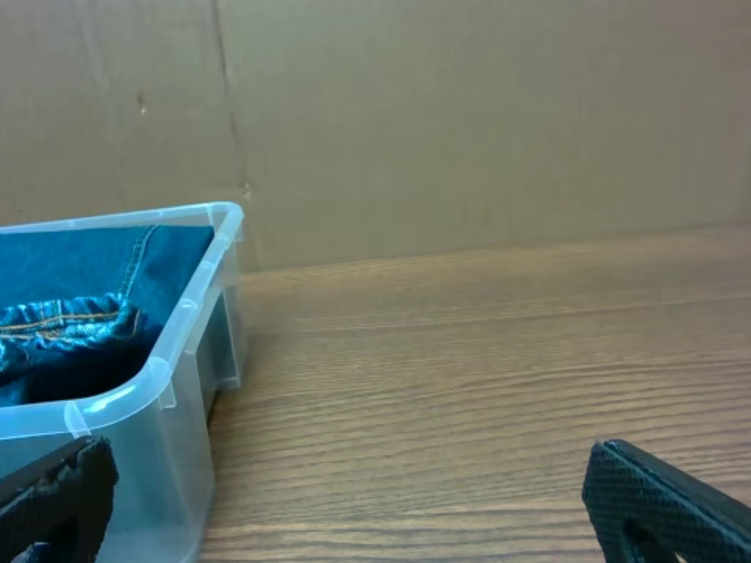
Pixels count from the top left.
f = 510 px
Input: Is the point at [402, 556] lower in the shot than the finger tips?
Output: yes
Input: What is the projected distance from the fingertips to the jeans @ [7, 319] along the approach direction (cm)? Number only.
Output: 16.5
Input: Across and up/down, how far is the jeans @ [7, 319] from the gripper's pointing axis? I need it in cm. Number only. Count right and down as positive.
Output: (-18.5, 6.1)
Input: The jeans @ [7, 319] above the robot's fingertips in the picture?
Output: yes
